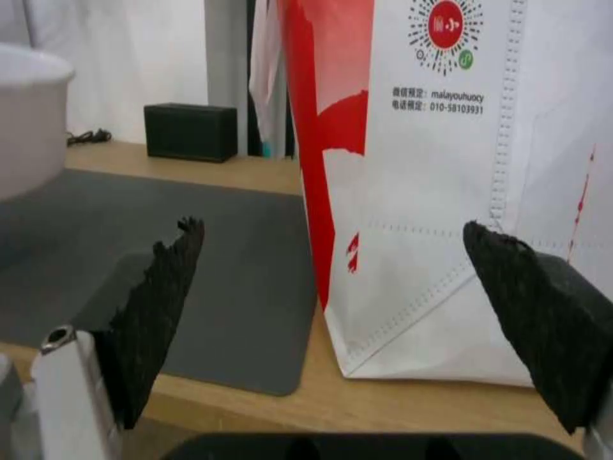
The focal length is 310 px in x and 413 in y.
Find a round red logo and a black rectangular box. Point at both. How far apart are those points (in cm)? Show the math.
Round red logo: at (446, 29), depth ≈ 19.1 cm
Black rectangular box: at (190, 131), depth ≈ 77.0 cm
Difference in the image plane ≈ 38.7 cm
Depth difference = 77.0 - 19.1 = 57.9 cm
Total distance = √(difference in the image plane² + depth difference²) = √(38.7² + 57.9²) = 69.6 cm
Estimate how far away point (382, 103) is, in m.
0.203
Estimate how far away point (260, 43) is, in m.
0.275
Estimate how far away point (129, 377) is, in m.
0.076
